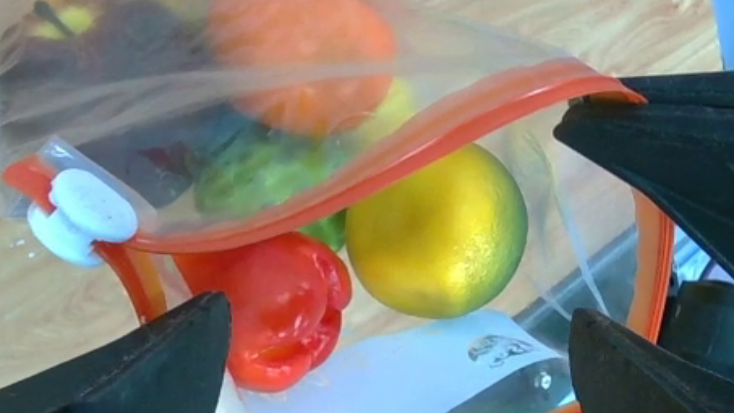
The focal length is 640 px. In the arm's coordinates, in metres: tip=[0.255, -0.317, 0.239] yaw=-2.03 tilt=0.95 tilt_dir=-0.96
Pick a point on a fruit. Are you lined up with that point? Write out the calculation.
Fruit: pixel (438, 240)
Where the gripper would land if lowered straight down: (276, 276)
Error right in the image ≈ 0.056 m
Error up in the image ≈ 0.012 m
Image right, in the arm's axes = (cos(yaw), sin(yaw)) = (cos(-2.03), sin(-2.03)) = (-0.443, -0.896)
Image up, in the arm's axes = (-sin(yaw), cos(yaw)) = (0.896, -0.443)
Move = error right × image right + error up × image up = 0.056 × (-0.443, -0.896) + 0.012 × (0.896, -0.443) = (-0.014, -0.055) m
Goal = tip + move = (0.255, -0.317) + (-0.014, -0.055) = (0.241, -0.372) m
Length of the move = √((-0.014)² + (-0.055)²) = 0.057 m
Lined up (within 0.02 m)? 0.057 ≥ 0.02, so no
